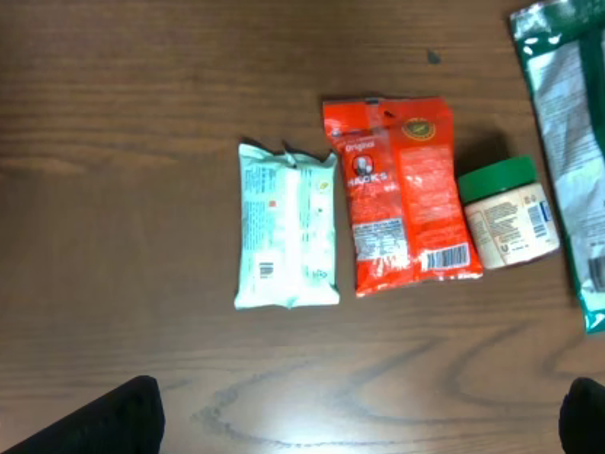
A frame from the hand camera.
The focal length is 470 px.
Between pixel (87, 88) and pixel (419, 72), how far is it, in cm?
roughly 28.5cm

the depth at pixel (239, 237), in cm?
roughly 41.0cm

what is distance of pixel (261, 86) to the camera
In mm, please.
roughly 421mm

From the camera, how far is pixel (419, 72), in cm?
roughly 42.7cm

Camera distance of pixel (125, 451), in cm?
roughly 8.6cm

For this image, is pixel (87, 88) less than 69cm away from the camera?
yes

